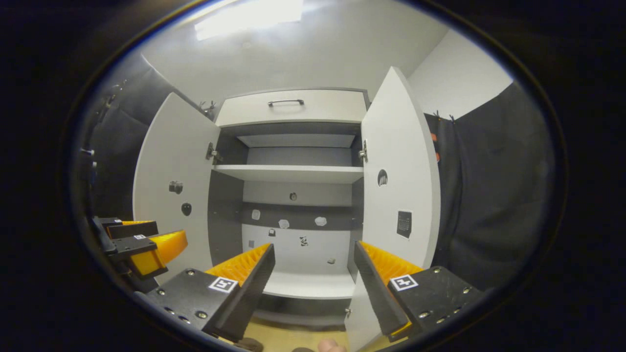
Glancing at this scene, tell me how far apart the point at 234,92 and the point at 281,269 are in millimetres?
2213

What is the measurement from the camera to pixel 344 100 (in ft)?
1.413

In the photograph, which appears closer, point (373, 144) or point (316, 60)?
point (373, 144)

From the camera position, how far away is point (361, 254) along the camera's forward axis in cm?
12.0

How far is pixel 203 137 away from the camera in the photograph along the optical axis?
1.171 feet

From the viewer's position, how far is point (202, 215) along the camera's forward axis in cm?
36.7

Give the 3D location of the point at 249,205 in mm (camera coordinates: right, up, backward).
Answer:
(-296, -132, -667)

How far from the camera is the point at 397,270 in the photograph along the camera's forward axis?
82 mm

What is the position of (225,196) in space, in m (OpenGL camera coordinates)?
(-0.329, -0.073, -0.519)

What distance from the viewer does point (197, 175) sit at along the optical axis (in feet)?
1.150

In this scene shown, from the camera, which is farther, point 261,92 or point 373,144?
point 261,92

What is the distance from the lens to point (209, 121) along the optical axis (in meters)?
0.368

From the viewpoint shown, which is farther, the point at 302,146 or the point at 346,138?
the point at 302,146

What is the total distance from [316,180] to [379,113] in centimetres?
37.0

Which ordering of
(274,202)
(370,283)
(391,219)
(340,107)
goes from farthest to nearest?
1. (274,202)
2. (340,107)
3. (391,219)
4. (370,283)

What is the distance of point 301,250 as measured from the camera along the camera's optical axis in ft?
2.040

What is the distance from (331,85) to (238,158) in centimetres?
191.6

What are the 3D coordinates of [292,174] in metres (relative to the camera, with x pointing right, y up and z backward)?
(-0.065, 0.018, -0.468)

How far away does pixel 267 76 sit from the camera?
56.73 inches

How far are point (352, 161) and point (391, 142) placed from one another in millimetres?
390

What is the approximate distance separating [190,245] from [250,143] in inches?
20.48

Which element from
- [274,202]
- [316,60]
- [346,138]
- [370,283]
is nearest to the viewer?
[370,283]

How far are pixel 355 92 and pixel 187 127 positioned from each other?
523 millimetres
